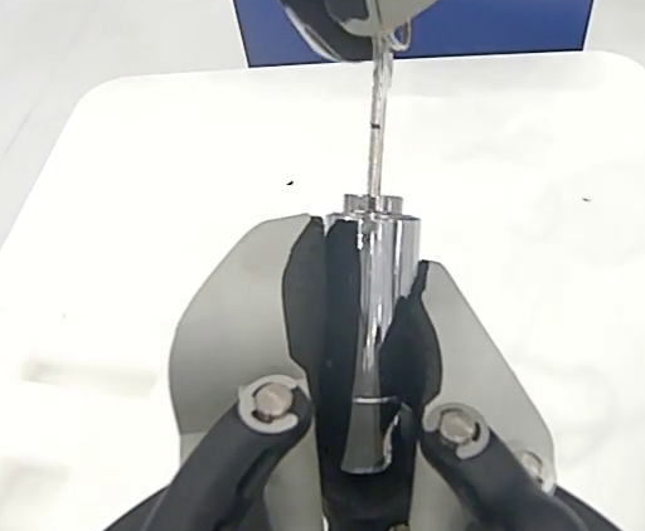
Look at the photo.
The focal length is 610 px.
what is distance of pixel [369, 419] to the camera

11 centimetres

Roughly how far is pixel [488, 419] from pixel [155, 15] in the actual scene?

223 centimetres

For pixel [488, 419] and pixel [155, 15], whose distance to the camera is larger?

pixel [155, 15]

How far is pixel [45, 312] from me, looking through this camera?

43 centimetres

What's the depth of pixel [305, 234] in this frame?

12 centimetres

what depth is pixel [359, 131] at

58 centimetres

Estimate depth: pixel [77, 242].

52 centimetres

